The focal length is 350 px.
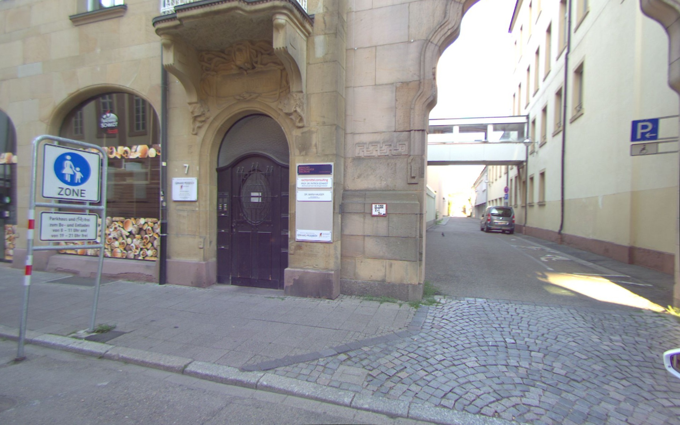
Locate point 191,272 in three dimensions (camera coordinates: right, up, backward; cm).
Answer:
(-267, -98, -618)

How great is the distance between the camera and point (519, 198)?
2345 cm

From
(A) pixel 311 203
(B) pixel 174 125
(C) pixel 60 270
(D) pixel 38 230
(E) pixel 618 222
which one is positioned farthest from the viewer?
(E) pixel 618 222

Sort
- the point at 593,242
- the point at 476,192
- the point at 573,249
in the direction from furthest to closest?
the point at 476,192 > the point at 573,249 > the point at 593,242

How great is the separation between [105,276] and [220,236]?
2.54 m

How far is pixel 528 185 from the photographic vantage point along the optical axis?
20935 mm

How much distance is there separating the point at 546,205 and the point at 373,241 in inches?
565

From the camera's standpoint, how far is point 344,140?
572 cm

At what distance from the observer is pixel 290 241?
5.56 m

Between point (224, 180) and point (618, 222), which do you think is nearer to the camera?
point (224, 180)

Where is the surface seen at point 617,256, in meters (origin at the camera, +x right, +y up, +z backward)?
(7.02, -1.01, -8.90)

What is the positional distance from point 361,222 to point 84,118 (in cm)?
733

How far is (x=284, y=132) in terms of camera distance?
5662 millimetres

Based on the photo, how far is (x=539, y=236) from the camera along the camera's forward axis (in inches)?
688

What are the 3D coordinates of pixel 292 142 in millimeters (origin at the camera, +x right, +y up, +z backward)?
(-814, 1115, -5594)

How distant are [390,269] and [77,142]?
7781 millimetres

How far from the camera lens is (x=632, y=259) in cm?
838

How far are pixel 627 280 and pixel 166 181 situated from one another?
892cm

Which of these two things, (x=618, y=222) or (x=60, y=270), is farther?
(x=618, y=222)

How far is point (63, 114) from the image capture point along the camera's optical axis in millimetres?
7839

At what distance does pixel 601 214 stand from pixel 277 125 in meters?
9.90

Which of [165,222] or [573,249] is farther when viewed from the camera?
[573,249]

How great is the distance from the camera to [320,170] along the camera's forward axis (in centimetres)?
542
